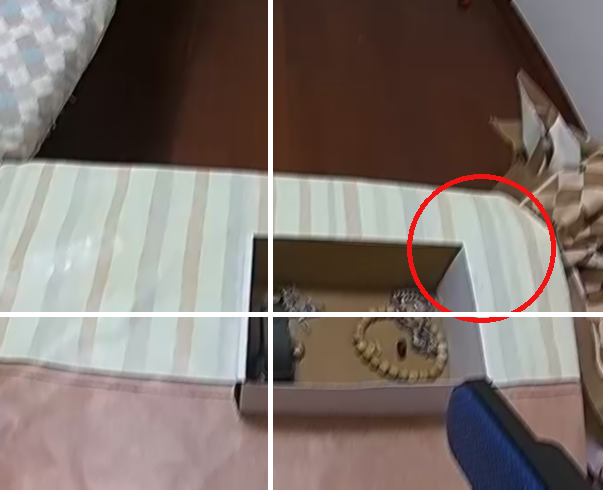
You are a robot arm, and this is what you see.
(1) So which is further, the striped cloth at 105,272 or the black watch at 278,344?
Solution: striped cloth
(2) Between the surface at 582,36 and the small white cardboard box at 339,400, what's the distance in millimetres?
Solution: 1256
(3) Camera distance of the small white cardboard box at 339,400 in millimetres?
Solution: 387
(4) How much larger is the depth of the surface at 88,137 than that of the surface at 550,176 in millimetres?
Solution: 222
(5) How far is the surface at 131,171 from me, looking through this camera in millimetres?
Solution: 539
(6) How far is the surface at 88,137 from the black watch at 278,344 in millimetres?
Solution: 933
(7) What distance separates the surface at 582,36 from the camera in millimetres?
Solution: 1216
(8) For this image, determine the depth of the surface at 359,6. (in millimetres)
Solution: 1584
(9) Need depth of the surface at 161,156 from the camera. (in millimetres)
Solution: 1142
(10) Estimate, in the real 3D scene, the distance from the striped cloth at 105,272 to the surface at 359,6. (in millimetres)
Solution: 1393
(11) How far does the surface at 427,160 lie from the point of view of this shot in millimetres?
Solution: 1233
